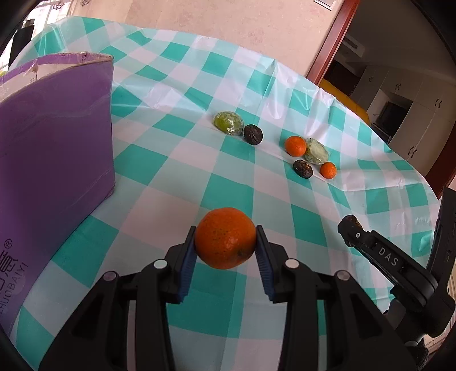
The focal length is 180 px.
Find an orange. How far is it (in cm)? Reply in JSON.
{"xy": [225, 235], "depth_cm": 9.9}
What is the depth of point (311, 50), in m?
0.516
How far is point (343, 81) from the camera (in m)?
3.089
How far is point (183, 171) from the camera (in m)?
0.200
